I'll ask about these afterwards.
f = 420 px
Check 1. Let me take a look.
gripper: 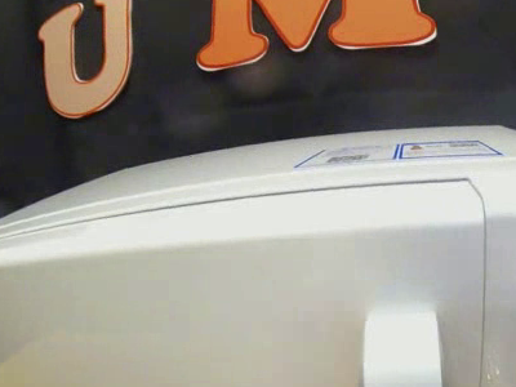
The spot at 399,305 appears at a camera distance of 10.9 cm.
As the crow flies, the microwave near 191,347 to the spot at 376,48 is 56.3 cm.
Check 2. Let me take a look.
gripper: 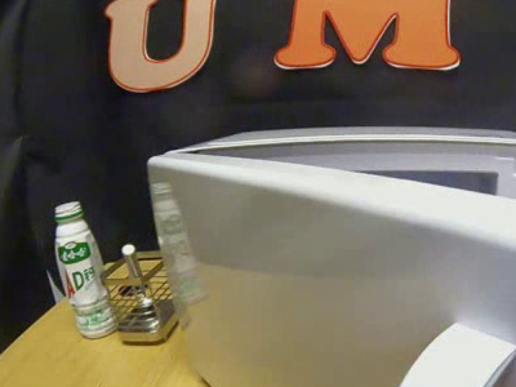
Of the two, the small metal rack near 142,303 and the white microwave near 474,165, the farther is the small metal rack.
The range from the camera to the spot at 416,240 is 11.9 cm.
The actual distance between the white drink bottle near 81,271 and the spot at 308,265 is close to 44.2 cm.
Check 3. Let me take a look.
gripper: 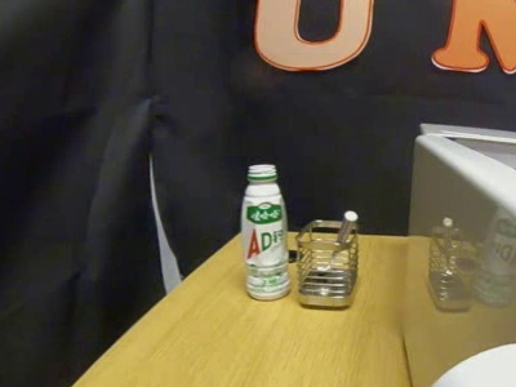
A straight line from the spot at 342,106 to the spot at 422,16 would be 29.0 cm long.
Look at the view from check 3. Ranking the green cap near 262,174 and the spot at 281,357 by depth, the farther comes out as the green cap near 262,174.
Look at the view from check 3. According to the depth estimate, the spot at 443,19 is 77.6 cm from the camera.
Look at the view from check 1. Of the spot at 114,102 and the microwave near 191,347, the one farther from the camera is the spot at 114,102.
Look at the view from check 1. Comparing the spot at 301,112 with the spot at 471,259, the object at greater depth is the spot at 301,112.
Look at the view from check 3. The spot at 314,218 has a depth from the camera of 98.2 cm.
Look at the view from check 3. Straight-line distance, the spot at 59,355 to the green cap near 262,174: 61.9 cm.
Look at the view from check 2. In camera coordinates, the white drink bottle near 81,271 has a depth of 52.0 cm.
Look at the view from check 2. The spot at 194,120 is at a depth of 90.1 cm.
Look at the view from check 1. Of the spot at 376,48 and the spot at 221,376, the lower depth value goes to the spot at 221,376.
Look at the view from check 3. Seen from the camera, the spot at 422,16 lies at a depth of 79.1 cm.
